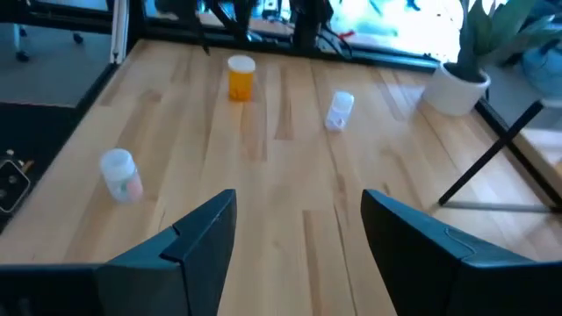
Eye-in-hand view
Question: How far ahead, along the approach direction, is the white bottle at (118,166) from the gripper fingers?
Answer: About 181 mm.

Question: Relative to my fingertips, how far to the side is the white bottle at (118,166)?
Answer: Left by 181 mm.

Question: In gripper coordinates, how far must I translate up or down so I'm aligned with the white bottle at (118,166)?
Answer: Down by 57 mm.

